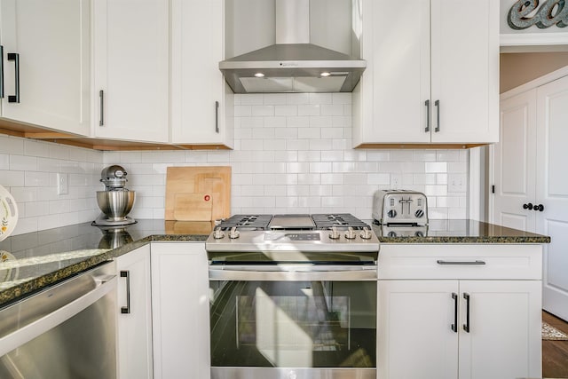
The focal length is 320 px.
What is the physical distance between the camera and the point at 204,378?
170cm

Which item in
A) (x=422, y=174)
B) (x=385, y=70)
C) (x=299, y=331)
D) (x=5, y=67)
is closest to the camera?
(x=5, y=67)

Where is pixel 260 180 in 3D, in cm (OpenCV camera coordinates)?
(-17, -6, 232)

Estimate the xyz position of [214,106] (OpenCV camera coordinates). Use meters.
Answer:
(-0.43, -0.51, 1.97)

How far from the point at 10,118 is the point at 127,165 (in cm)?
118

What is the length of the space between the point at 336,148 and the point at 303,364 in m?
1.38

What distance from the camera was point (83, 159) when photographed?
2.12 metres

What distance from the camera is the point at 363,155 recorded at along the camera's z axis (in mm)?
2303

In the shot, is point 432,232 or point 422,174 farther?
point 422,174

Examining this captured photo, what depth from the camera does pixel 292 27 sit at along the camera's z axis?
6.86 ft

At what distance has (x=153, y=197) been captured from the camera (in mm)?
2340

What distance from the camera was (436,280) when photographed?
5.33ft

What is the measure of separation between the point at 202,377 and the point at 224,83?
167cm

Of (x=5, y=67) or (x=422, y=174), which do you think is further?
(x=422, y=174)

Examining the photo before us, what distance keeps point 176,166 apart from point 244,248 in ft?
3.58

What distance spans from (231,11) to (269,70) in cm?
62

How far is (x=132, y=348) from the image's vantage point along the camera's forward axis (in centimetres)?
150

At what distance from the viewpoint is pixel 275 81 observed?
6.70ft

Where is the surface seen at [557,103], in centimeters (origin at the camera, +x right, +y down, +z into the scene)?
(238, -75, 281)

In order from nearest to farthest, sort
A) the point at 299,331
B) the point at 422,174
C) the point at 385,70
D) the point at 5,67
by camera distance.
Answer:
the point at 5,67, the point at 299,331, the point at 385,70, the point at 422,174

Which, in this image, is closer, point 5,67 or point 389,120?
point 5,67

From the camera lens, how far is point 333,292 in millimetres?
1573

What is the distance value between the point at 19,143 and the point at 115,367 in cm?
120
